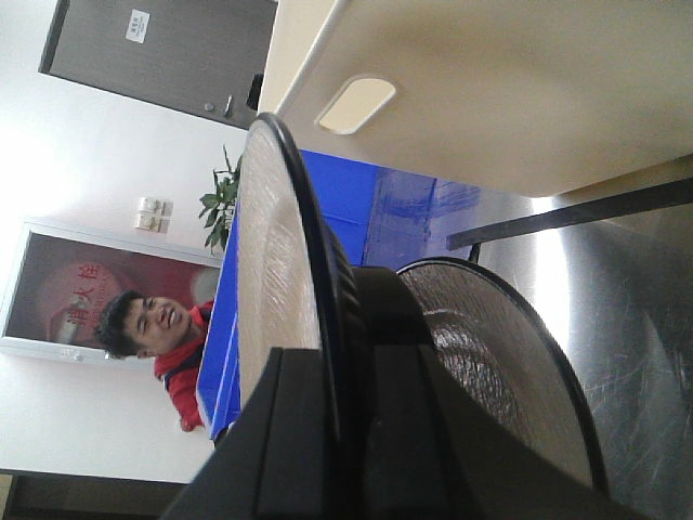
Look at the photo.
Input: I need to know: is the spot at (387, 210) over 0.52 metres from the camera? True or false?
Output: true
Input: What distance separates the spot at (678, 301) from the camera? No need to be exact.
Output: roughly 31 centimetres
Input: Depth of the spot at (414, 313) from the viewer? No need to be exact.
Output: roughly 13 centimetres
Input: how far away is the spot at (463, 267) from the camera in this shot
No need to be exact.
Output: roughly 26 centimetres
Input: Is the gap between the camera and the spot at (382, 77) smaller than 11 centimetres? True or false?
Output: false
